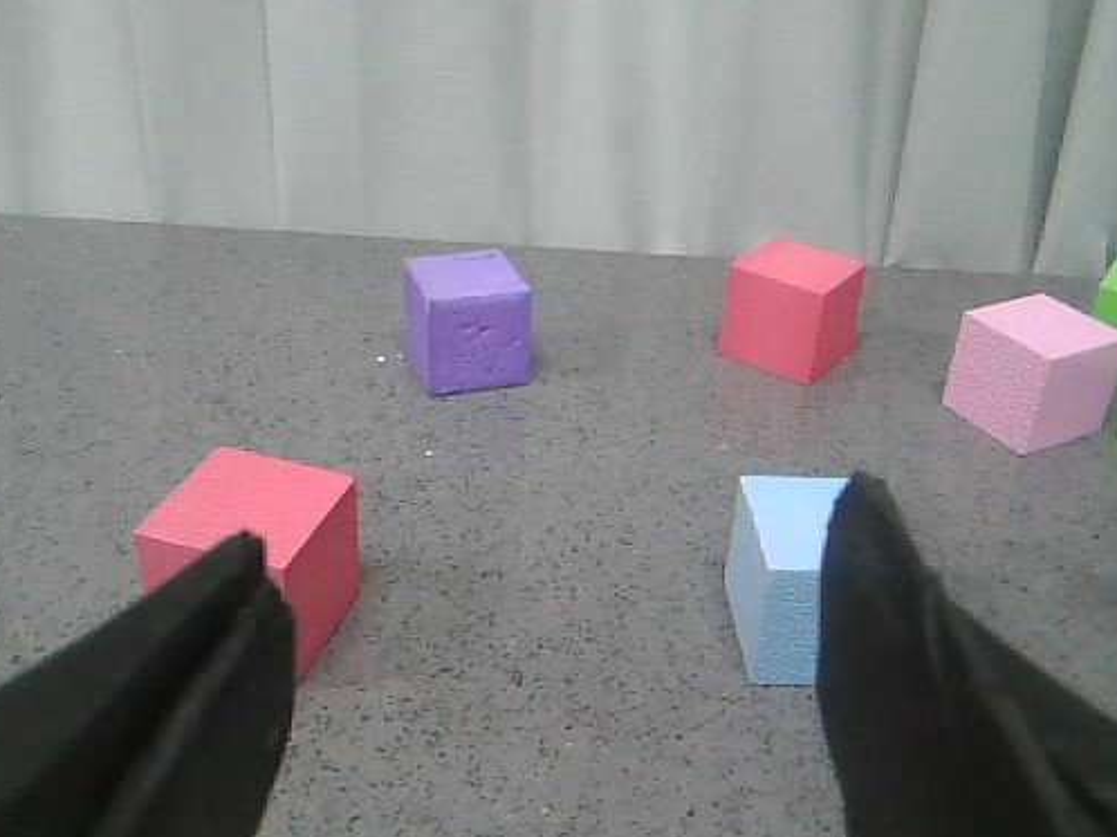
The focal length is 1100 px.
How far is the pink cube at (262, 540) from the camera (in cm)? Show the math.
Real size ~ 8.4 cm
Endpoints: (172, 491), (355, 592)
Size in the image = sqrt((355 - 172)**2 + (592 - 491)**2) = 209 px
Depth = focal length * real size / size in the image = 1100 * 8.4 / 209 = 44.2 cm
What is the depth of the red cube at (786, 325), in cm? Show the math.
Real size ~ 8.1 cm
Endpoints: (773, 371), (810, 244)
Size in the image = sqrt((810 - 773)**2 + (371 - 244)**2) = 132 px
Depth = focal length * real size / size in the image = 1100 * 8.1 / 132 = 67.5 cm
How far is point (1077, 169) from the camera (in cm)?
76.9
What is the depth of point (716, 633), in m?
0.461
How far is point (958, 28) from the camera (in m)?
0.718
